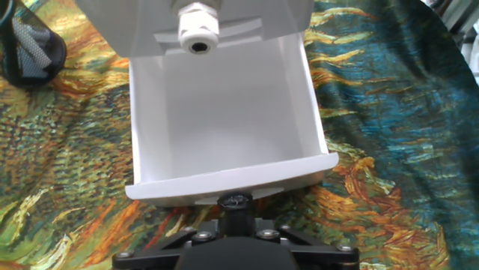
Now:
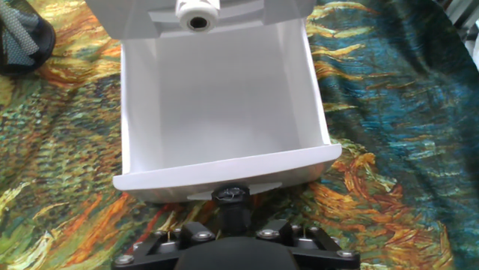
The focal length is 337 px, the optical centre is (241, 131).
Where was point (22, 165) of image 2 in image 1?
[40, 173]
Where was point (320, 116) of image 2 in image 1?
[318, 126]
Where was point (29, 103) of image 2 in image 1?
[44, 114]
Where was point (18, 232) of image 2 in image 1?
[39, 236]
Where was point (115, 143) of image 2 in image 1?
[126, 151]
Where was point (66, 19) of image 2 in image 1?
[76, 32]
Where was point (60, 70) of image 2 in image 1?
[72, 82]
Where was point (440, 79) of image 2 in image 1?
[437, 84]
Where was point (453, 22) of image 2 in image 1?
[448, 28]
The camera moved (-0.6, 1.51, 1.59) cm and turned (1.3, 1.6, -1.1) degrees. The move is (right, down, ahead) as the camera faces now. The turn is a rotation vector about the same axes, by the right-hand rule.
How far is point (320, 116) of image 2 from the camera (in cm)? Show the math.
Match in image 1: (318, 126)
Lens distortion: small
Corrected for the turn = (318, 126) rotated by (-1.3, -1.6, 1.1) degrees = (308, 135)
Disparity in y = 135 - 116 = 19 px
Pixels from centre = 135 - 131 = 4 px
Depth = (focal length * move down - pixels from centre * move ahead) / disparity = (337 * 1.51 - 4 * 1.59) / 19 = (508.87 - 6.36) / 19 = 502.51 / 19 = 26.4 cm
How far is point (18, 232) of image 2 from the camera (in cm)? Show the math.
Match in image 1: (39, 236)
Lens distortion: small
Corrected for the turn = (39, 236) rotated by (-1.3, -1.6, 1.1) degrees = (22, 242)
Disparity in y = 242 - 232 = 10 px
Pixels from centre = 242 - 131 = 111 px
Depth = (focal length * move down - pixels from centre * move ahead) / disparity = (337 * 1.51 - 111 * 1.59) / 10 = (508.87 - 176.49) / 10 = 332.38 / 10 = 33.2 cm
